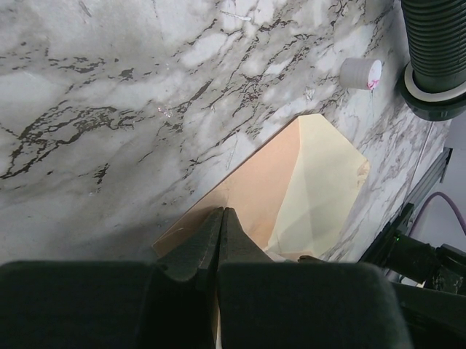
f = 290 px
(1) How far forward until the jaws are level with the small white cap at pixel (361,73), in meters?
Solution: 0.092 m ahead.
